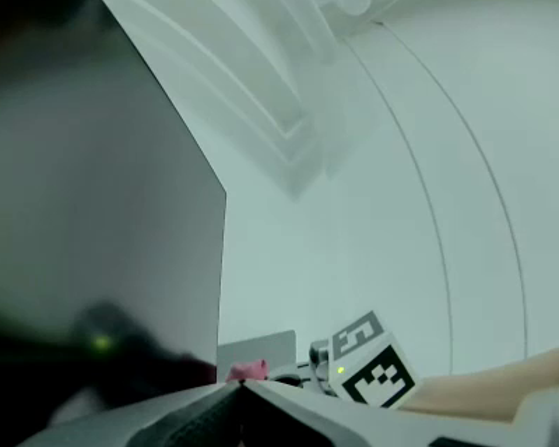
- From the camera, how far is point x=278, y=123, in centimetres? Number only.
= 102.5
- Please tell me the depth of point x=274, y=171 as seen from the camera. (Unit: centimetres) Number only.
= 93.2
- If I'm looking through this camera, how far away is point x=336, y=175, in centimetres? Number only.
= 93.3
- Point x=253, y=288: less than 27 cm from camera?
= No
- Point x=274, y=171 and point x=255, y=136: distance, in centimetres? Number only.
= 16.5
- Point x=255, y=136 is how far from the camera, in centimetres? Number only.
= 86.9
